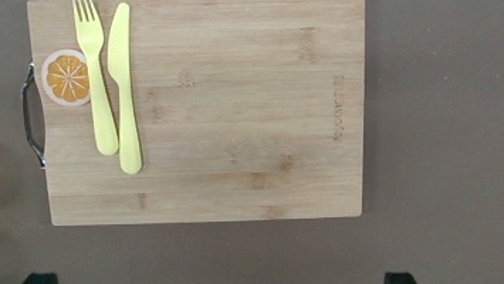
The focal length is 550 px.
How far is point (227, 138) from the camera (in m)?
0.56
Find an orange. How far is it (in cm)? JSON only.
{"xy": [64, 71], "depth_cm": 54.2}
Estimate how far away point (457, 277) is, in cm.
61.6
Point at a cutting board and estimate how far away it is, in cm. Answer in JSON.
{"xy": [247, 78], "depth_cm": 55.1}
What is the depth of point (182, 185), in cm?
57.3
